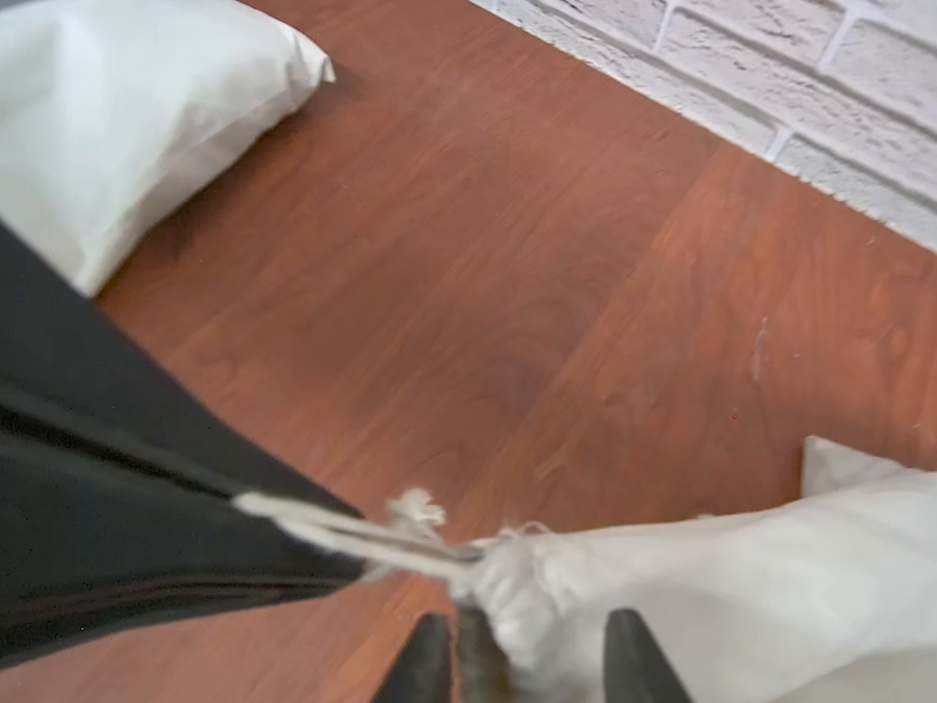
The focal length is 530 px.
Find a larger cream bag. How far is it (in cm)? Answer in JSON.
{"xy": [91, 101], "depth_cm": 32.4}
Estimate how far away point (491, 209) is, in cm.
40.0
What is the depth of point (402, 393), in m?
0.312
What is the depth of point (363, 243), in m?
0.369
